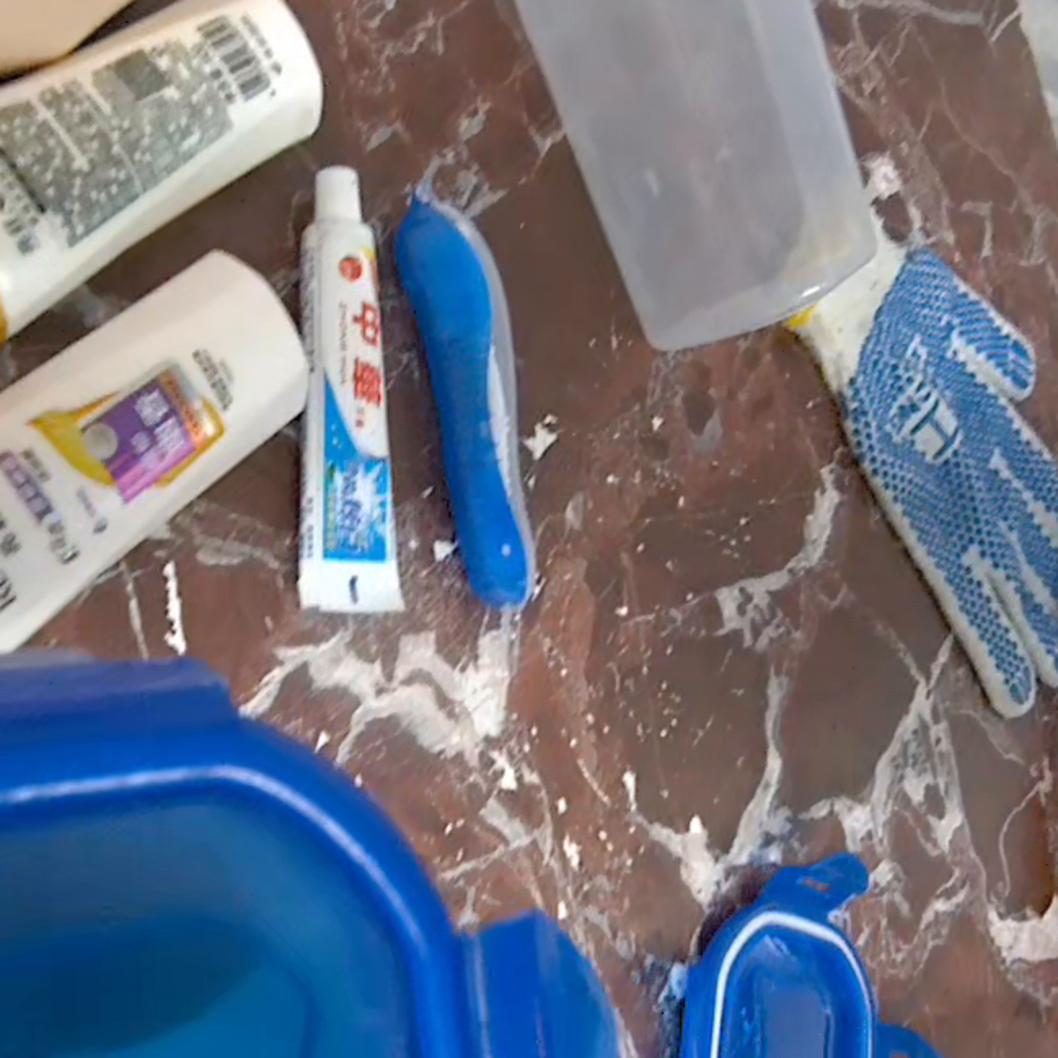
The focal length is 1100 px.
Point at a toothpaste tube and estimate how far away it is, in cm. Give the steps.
Pixel: (344, 507)
Opposite edges: (350, 170), (350, 610)
Size in the image = 610 − 170 = 440 px
Physical size ≈ 10.6 cm
Distance = focal length × physical size ÷ size in the image = 1100 × 10.6 ÷ 440 = 26.5 cm
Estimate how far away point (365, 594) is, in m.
0.276
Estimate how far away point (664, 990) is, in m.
0.319
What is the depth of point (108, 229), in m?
0.235
